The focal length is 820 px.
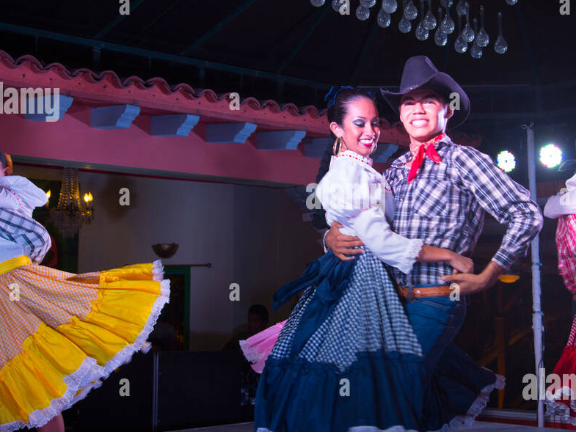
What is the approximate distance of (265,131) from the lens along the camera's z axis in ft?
23.7

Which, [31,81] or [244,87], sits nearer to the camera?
[31,81]

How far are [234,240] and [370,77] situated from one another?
3714 mm

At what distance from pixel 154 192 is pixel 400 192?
26.2ft

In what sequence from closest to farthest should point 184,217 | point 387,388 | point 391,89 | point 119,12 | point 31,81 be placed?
point 387,388 → point 391,89 → point 31,81 → point 119,12 → point 184,217

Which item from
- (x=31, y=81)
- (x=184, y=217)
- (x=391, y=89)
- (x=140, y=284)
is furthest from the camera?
(x=184, y=217)

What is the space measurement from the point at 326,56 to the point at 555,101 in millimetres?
2610

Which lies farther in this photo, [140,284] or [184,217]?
[184,217]

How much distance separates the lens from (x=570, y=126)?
856 cm

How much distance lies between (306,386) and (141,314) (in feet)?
5.19

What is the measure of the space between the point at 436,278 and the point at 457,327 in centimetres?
20

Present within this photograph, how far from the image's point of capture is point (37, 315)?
4.05m

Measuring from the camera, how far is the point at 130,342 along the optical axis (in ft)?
13.1

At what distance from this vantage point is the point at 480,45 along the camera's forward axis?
21.1 feet

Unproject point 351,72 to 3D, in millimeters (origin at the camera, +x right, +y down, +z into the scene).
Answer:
(622, -1413, 8099)

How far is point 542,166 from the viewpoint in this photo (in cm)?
880

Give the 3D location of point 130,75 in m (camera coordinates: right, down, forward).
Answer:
(-1.26, -1.14, 6.78)

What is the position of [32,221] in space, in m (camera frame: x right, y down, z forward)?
(-1.23, 0.03, 4.08)

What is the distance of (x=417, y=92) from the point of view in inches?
125

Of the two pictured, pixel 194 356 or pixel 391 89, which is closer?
pixel 391 89

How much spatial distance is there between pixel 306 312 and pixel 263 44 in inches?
197

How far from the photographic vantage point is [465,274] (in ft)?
9.45

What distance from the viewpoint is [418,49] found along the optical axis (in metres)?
8.16
